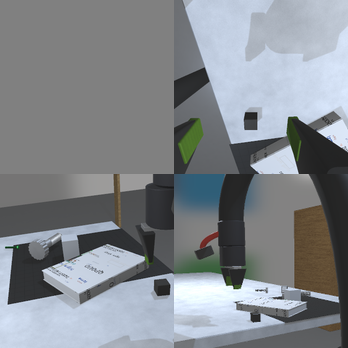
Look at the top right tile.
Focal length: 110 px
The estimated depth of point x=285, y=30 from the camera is 0.149 metres.
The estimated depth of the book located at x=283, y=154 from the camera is 0.202 metres.
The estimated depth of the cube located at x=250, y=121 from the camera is 0.175 metres.
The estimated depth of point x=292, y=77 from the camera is 0.173 metres.
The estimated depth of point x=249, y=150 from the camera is 0.226 metres.
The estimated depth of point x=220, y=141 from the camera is 1.222 metres.
